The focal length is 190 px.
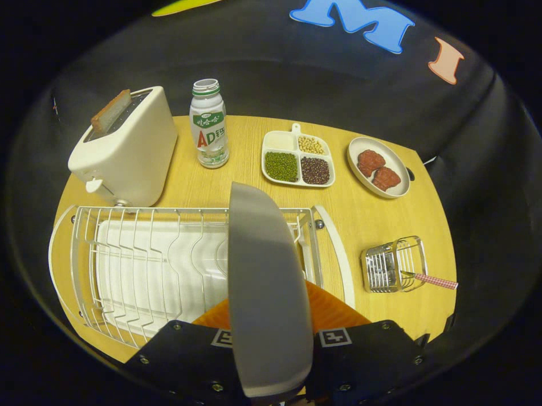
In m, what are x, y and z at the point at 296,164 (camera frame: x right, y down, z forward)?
(0.050, -0.088, 0.363)

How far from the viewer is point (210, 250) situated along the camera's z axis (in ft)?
0.875

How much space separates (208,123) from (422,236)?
533 mm

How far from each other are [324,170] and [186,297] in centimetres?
36.8

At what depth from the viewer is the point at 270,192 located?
33.8 centimetres

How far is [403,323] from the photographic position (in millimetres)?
239

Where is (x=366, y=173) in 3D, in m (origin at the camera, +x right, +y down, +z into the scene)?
(0.218, -0.079, 0.384)

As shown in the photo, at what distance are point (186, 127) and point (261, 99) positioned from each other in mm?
217

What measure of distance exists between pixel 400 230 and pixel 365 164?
200 mm

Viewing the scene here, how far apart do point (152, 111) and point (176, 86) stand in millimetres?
242

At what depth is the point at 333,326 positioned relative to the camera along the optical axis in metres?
0.067

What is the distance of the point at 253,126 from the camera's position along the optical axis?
1.363 ft

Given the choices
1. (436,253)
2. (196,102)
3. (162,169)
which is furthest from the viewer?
(436,253)

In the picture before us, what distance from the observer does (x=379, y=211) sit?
36.2cm

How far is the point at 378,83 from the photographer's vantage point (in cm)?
36.0

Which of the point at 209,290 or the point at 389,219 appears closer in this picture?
the point at 209,290

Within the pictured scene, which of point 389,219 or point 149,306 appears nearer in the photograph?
point 149,306

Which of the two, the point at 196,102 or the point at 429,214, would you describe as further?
the point at 429,214

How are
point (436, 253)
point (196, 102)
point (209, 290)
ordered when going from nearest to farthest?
point (196, 102) < point (209, 290) < point (436, 253)

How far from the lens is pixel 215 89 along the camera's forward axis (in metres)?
0.189

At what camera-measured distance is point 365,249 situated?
316 mm

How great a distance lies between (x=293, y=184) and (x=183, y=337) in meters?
0.331

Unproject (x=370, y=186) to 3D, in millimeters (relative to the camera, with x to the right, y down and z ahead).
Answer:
(214, -43, 364)
